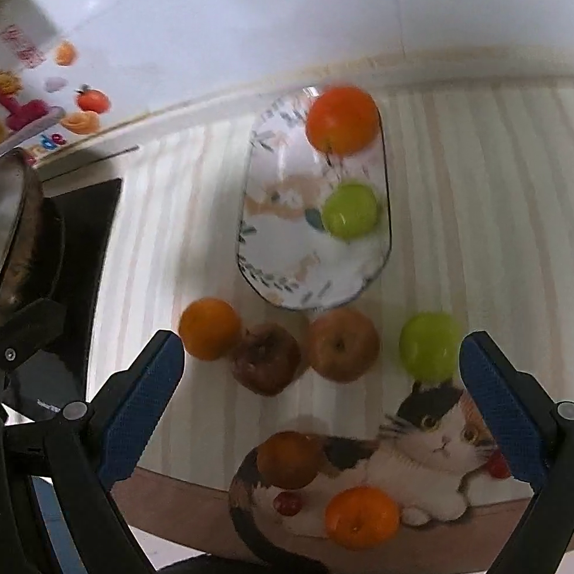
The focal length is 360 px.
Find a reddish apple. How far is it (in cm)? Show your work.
Pixel: (344, 344)
Edge pixels: (306, 342), (380, 347)
Apparent size = sqrt((380 - 306)^2 + (347 - 342)^2) = 74 px
Actual size: about 6.2 cm
Distance = focal length * actual size / apparent size = 360 * 6.2 / 74 = 30.2 cm
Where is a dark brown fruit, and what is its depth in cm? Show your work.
Pixel: (265, 359)
Edge pixels: (243, 337), (290, 383)
Apparent size = sqrt((290 - 243)^2 + (383 - 337)^2) = 66 px
Actual size: about 5.6 cm
Distance = focal length * actual size / apparent size = 360 * 5.6 / 66 = 30.5 cm
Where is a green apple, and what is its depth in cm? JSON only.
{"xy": [430, 347], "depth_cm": 26.8}
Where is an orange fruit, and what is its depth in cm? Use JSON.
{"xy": [342, 120], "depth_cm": 34.9}
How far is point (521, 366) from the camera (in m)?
0.278
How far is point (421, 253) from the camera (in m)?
0.347
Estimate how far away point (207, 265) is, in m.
0.403
